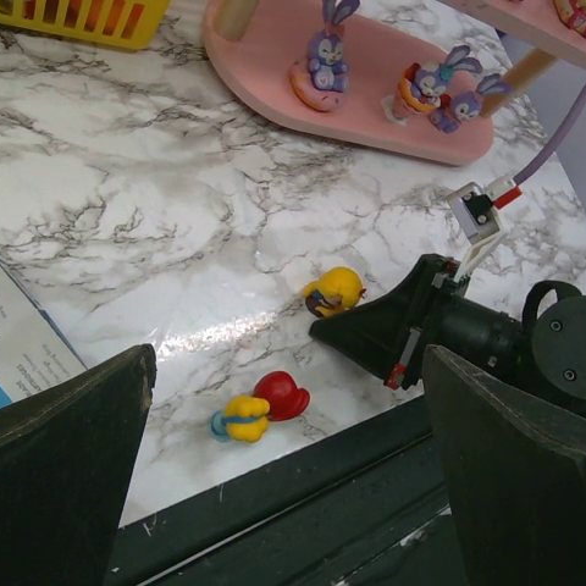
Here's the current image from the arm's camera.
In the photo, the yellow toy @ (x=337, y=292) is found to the right of the gripper.
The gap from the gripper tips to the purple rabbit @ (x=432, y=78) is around four hundred twenty millimetres.
